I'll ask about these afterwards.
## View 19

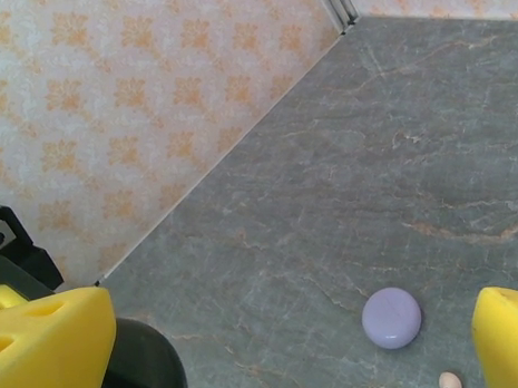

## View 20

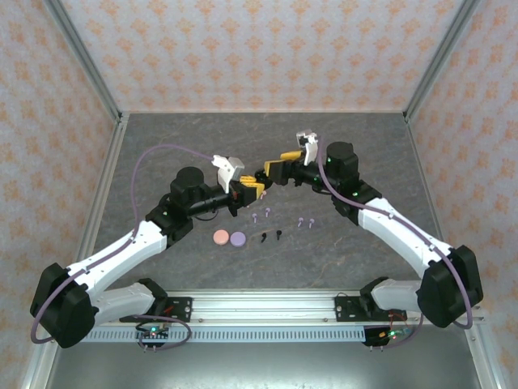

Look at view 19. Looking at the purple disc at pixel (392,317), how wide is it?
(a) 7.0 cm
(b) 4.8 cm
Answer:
(b)
